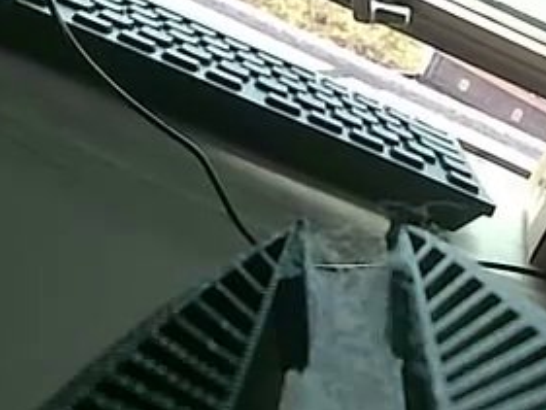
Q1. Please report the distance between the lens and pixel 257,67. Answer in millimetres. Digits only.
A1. 419

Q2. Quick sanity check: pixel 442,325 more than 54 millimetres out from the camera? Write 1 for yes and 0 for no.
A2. 1

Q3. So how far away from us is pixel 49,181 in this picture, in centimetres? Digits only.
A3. 41.3

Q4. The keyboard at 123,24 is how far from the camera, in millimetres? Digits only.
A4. 386

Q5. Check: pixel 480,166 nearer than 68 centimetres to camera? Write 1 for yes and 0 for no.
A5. 1

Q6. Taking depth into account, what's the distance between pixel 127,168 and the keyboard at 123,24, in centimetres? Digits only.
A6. 6.4

